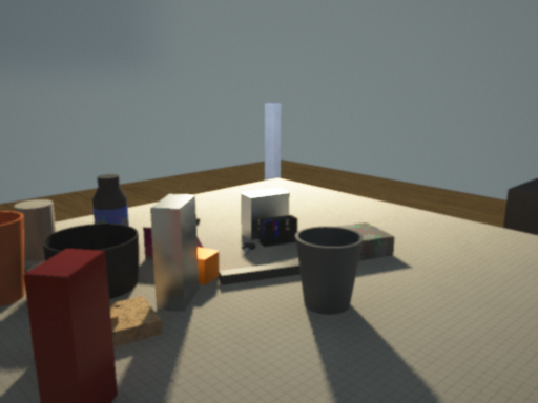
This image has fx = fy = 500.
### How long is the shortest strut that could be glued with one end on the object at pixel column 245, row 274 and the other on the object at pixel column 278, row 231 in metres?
0.097 meters

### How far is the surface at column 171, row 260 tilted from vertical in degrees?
0°

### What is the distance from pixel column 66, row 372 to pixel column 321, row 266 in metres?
0.264 meters

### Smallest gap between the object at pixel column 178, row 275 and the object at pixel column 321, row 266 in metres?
0.116 meters

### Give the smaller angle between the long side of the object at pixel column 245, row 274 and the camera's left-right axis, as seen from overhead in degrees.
19°

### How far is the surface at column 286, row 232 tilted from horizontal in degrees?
90°

